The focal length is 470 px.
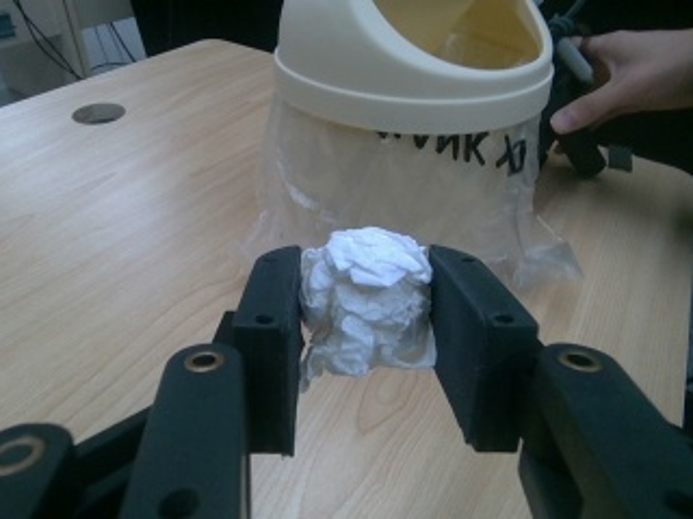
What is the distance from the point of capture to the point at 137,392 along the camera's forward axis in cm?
23.3

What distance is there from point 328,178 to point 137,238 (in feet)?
0.57

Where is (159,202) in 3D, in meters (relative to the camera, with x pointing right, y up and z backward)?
(-0.146, 0.045, -0.356)

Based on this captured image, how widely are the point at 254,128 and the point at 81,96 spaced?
20.1cm

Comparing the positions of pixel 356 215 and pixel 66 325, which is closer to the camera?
pixel 356 215

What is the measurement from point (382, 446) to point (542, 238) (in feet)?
0.55

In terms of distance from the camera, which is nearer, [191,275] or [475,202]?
[475,202]

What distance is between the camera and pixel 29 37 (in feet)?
4.39

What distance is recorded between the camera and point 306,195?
0.23m

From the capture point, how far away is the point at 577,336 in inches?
11.52

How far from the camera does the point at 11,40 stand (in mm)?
1305

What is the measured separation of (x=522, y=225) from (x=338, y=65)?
127mm

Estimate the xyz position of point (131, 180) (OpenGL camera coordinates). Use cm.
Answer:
(-17.7, 6.5, -37.5)

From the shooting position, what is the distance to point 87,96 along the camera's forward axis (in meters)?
0.49

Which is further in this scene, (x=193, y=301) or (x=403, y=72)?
(x=193, y=301)

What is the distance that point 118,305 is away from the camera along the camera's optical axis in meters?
0.27

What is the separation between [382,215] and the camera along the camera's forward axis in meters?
0.22
